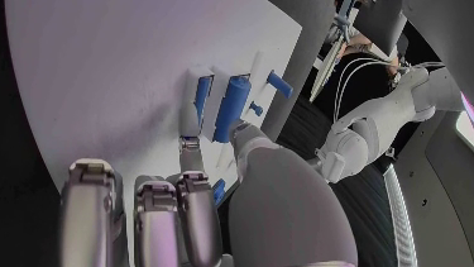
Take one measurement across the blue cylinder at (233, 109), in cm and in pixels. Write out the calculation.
Real size ≈ 2.3 cm
Edges: (220, 105), (241, 113)
Size in pixels = √((241 - 220)² + (113 - 105)²) = 22 px
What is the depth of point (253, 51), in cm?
19.4
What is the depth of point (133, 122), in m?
0.115
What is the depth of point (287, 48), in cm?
27.7
